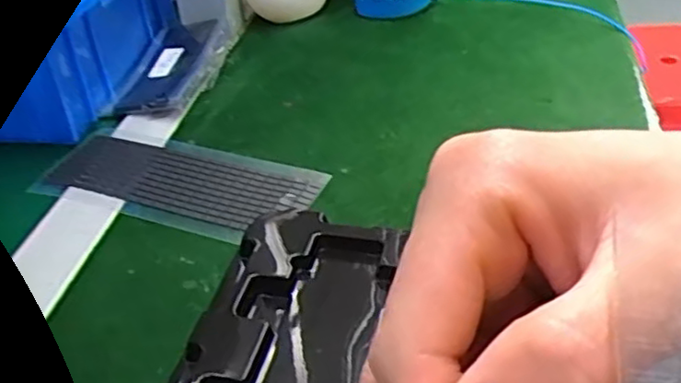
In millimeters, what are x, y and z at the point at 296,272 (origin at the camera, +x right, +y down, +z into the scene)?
(-19, 35, 298)

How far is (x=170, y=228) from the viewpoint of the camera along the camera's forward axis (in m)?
0.36

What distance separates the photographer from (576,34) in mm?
514

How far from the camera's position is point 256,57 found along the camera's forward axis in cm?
50.7

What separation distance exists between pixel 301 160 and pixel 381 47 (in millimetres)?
149

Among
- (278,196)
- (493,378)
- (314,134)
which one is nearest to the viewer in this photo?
(493,378)

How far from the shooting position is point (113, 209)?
37.6 cm

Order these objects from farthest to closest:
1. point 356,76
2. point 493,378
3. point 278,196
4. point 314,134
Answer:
point 356,76, point 314,134, point 278,196, point 493,378

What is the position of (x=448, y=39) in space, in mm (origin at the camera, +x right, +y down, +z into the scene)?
(82, -115, 518)

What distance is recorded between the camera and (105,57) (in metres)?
0.47

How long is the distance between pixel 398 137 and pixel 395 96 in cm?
4.3

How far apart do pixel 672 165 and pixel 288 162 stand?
27.7 centimetres

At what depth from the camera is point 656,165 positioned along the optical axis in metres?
0.14

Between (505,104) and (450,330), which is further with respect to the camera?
(505,104)

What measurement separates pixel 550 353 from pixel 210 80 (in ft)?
1.31

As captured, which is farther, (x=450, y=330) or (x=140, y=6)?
(x=140, y=6)

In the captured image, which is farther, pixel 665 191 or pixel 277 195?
pixel 277 195

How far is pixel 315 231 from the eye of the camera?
312 mm

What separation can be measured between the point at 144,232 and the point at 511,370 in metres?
0.27

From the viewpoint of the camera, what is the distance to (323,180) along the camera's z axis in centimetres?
38.3

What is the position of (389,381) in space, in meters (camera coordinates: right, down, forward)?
(0.010, 0.037, 0.132)

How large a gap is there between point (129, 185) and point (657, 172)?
313 millimetres

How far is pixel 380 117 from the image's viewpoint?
43.3 cm
